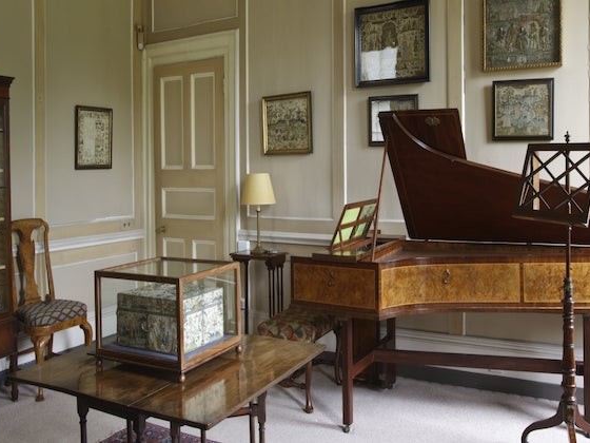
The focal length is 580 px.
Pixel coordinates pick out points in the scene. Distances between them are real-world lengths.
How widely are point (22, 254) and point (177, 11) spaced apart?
8.21ft

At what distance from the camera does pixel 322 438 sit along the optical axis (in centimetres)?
330

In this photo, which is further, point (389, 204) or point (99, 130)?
point (99, 130)

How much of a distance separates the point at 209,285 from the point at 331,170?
2.68 metres

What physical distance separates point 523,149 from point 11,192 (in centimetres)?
356

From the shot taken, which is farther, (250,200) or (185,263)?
(250,200)

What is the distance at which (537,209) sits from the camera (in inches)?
109

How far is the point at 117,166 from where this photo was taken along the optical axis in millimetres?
5305

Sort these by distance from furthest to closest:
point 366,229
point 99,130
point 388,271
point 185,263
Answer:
point 99,130
point 366,229
point 388,271
point 185,263

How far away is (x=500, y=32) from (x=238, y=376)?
300 cm

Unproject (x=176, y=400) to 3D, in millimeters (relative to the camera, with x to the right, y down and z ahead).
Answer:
(-338, 511, 1691)

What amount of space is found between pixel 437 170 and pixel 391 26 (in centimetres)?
147

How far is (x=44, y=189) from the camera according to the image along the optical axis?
4668mm

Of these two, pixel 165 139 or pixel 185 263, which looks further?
pixel 165 139

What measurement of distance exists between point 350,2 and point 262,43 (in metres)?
0.84

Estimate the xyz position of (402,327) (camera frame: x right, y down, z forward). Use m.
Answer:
(0.80, 0.78, 4.27)

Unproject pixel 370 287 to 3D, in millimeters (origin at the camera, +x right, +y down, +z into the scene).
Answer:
(391, 341, 3001)

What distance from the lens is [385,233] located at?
13.9 feet

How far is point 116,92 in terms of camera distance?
5.26 meters

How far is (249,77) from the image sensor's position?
4891 mm

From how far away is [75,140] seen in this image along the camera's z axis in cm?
489

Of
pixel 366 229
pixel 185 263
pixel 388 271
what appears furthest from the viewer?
pixel 366 229

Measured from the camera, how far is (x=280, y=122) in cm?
473
